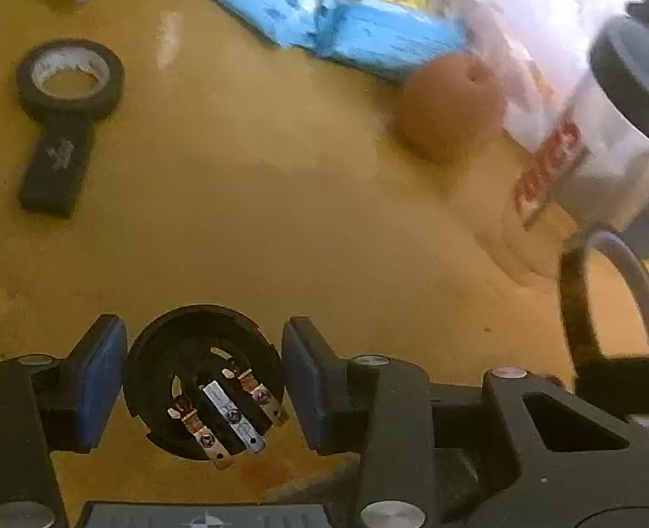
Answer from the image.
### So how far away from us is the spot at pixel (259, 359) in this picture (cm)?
14.8 centimeters

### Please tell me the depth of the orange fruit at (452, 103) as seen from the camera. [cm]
40.9 centimeters

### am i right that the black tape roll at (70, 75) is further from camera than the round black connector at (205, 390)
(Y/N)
Y

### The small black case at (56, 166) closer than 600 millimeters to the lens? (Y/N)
Y

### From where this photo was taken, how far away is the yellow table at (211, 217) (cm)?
36.7 centimeters

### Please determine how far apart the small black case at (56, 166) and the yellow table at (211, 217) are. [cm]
9.7 centimeters

